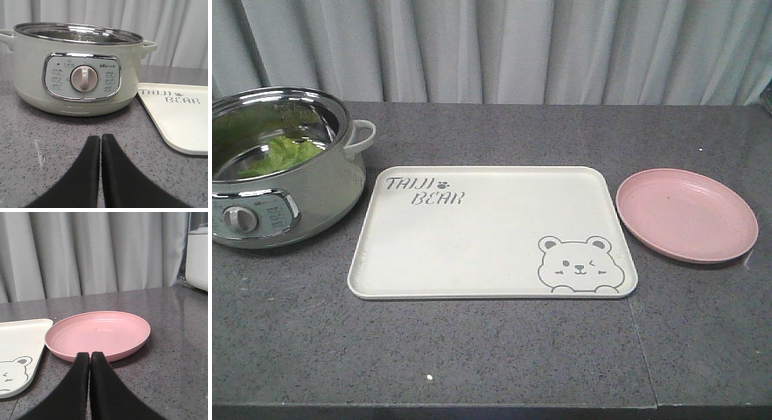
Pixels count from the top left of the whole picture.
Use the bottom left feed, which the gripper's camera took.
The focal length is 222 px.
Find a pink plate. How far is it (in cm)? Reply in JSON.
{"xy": [97, 334], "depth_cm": 46.2}
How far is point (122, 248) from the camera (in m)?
0.76
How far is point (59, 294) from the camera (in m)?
0.80
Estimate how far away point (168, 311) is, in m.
0.56
